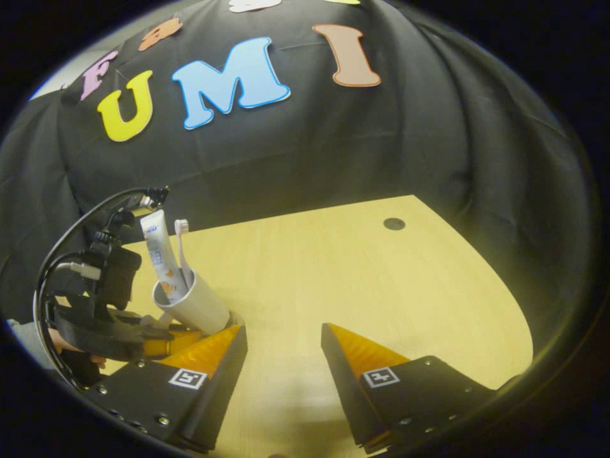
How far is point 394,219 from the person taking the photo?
19.08 inches

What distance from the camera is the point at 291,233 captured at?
504mm

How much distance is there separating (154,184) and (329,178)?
62.4cm

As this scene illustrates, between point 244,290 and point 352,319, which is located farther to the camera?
point 244,290

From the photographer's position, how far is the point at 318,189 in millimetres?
601

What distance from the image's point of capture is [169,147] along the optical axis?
0.53 meters

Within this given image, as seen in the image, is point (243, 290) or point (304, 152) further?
point (304, 152)

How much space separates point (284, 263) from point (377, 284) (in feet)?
0.62

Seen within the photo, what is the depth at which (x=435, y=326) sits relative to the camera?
0.716ft

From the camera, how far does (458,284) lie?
10.60 inches

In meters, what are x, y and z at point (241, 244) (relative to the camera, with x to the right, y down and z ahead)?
(-0.159, 0.044, 0.490)

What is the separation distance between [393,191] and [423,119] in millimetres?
292

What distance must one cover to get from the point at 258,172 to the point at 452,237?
1.822 ft

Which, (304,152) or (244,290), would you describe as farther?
(304,152)

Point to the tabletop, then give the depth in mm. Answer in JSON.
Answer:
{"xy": [362, 280], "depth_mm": 332}

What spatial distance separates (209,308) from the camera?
0.23 metres

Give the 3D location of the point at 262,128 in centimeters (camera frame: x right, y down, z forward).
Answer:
(-11.3, -31.8, 49.8)

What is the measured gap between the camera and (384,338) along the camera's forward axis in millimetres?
225
